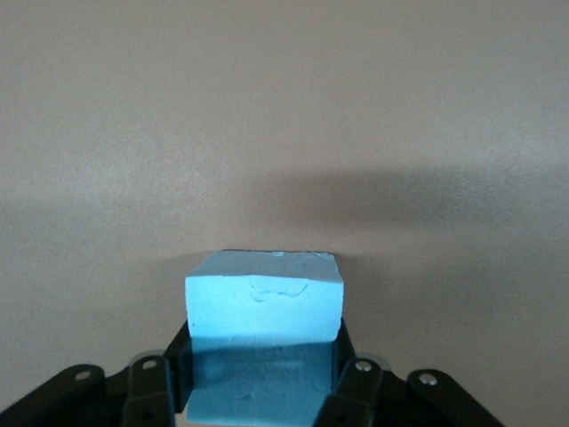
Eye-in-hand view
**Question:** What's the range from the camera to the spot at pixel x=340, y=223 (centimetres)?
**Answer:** ~18.7 centimetres

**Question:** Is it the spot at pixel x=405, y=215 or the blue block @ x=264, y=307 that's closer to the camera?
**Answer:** the blue block @ x=264, y=307

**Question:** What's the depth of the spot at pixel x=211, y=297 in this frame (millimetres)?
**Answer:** ~134 millimetres

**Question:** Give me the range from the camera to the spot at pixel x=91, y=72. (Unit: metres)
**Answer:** ~0.182 metres

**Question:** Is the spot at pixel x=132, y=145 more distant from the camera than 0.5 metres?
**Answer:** nope

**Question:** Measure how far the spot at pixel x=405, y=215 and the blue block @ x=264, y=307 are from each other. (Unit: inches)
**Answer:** ~3.8 inches

